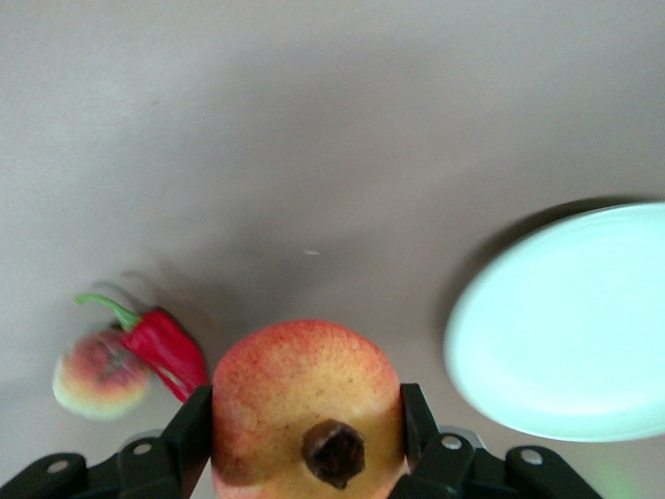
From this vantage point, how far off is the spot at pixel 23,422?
493 millimeters from the camera.
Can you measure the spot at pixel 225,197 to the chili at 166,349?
Straight line: 153 millimeters.
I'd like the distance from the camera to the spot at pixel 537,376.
About 339 millimeters from the camera.
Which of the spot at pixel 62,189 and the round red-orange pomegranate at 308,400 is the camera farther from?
Farther: the spot at pixel 62,189
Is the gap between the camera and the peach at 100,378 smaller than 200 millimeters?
No
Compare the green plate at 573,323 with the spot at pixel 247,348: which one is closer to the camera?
The nearer one is the spot at pixel 247,348.
